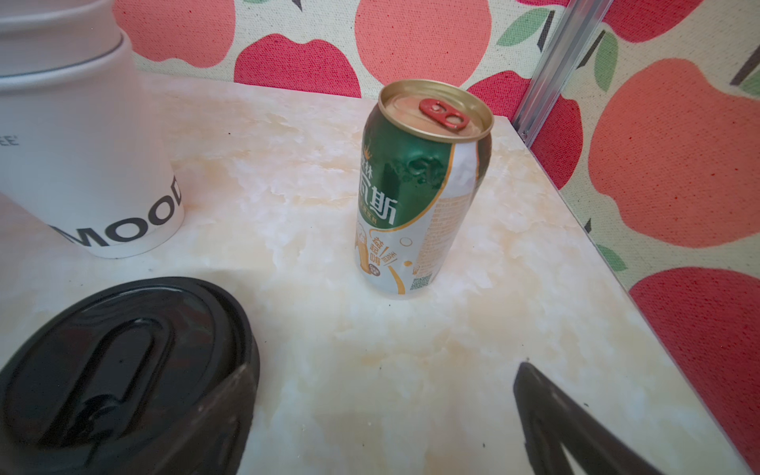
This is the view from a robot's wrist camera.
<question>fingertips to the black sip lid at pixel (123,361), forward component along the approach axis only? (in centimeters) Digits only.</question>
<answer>1.2</answer>
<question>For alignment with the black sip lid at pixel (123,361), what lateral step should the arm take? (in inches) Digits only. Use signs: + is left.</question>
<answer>+4.1</answer>
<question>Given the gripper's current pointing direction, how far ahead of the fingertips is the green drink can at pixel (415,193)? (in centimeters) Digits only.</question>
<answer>5.2</answer>
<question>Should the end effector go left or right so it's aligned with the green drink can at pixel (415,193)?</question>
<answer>right</answer>
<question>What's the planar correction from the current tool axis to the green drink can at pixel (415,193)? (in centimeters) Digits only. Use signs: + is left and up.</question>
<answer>[-1.6, +4.6]</answer>
